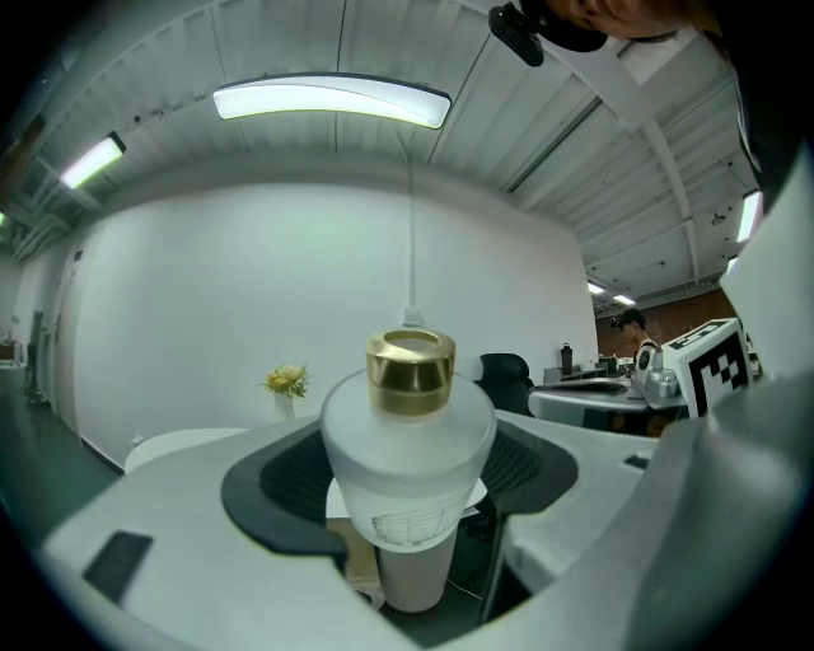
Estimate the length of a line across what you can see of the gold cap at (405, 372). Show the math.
Real span: about 2.9 cm
Edge pixels: (366, 372), (453, 372)
Span in the image = 453 - 366 = 87 px
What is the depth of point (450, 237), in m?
1.079
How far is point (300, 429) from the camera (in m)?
0.065
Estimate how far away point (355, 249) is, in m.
0.903
